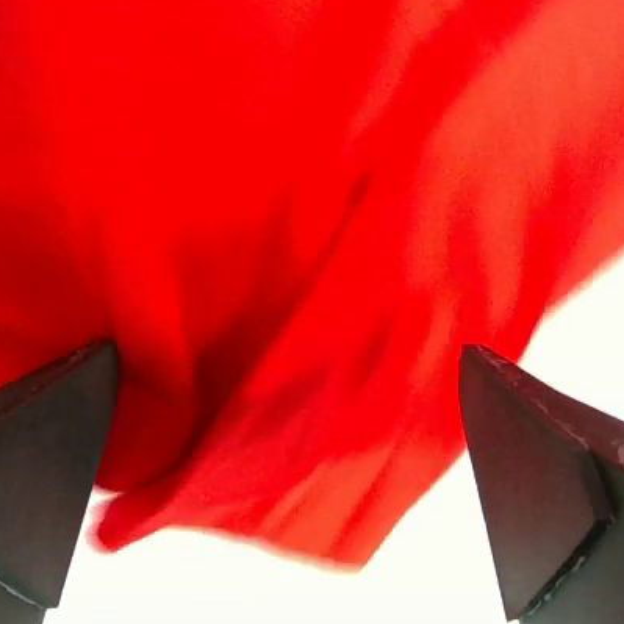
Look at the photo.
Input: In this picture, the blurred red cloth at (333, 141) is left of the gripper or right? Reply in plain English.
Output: With the gripper as reference, the blurred red cloth at (333, 141) sits to the right.
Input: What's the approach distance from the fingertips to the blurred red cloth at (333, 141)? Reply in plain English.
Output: The remaining forward travel before the fingers are even with the blurred red cloth at (333, 141) is 1.1 in.
